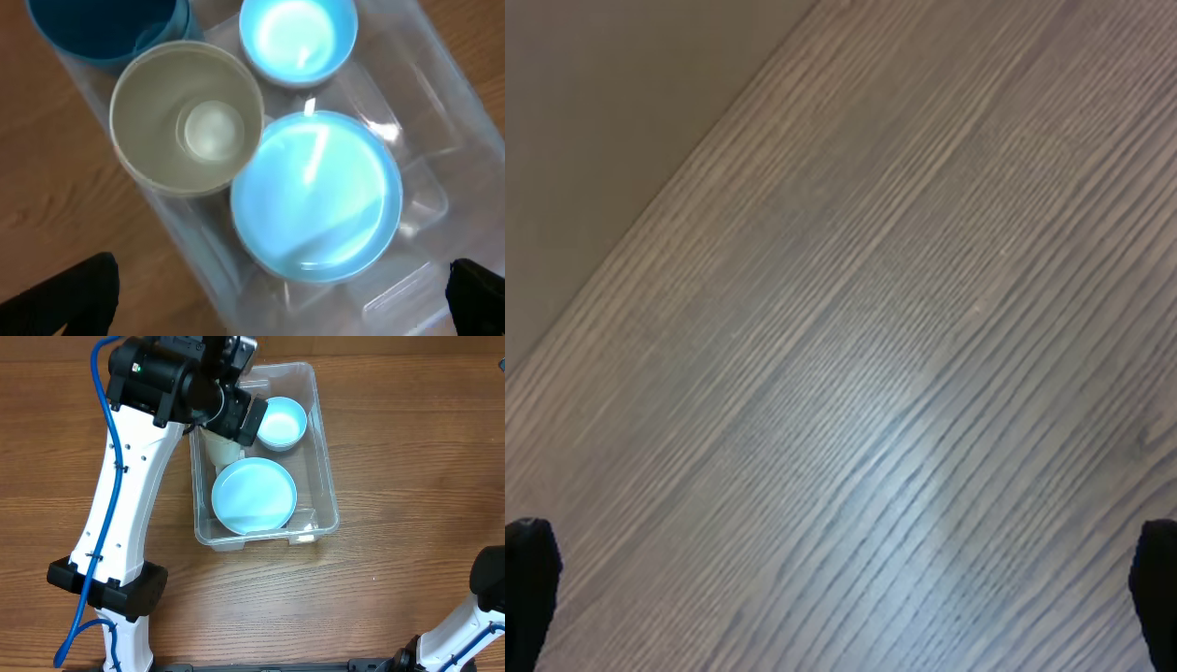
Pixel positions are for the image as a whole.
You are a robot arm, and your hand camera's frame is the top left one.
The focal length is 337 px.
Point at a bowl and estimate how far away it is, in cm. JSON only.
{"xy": [297, 26], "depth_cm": 36.5}
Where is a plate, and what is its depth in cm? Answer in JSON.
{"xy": [315, 196], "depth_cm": 38.9}
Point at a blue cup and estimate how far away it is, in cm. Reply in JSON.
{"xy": [103, 10], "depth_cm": 26.1}
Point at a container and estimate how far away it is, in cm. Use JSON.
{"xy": [492, 202], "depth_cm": 35.0}
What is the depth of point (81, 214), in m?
0.393
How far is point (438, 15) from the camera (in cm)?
42.3
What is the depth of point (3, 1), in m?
0.397
